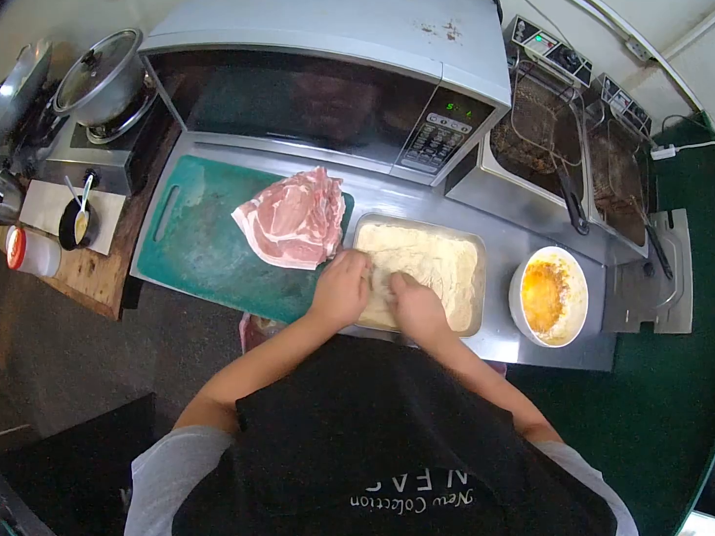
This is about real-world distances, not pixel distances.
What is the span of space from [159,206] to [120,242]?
0.622 feet

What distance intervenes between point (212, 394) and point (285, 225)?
264 mm

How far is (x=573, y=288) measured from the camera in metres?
0.543

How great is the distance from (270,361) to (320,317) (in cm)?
10.5

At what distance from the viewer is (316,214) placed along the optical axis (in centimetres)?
43.7

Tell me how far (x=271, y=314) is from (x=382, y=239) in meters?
0.239

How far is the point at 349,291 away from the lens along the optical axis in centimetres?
44.4

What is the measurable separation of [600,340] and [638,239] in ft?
0.948

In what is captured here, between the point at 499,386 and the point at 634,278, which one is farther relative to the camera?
the point at 634,278

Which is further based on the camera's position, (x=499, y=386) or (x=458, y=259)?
(x=458, y=259)

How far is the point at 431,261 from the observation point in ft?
1.783

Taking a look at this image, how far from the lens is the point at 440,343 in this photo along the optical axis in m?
0.419

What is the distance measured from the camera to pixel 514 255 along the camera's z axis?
2.041 feet

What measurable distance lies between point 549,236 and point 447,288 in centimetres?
35.6

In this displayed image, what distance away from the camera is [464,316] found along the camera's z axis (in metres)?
0.535

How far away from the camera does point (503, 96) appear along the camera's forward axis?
30.5cm

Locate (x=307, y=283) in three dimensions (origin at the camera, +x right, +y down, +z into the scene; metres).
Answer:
(-0.088, 0.027, 0.525)

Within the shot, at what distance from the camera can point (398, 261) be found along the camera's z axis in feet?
1.760

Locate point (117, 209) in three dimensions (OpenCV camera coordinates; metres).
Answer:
(-0.589, -0.142, 0.546)

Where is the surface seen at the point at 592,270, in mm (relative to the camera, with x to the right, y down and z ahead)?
(617, 3, 616)
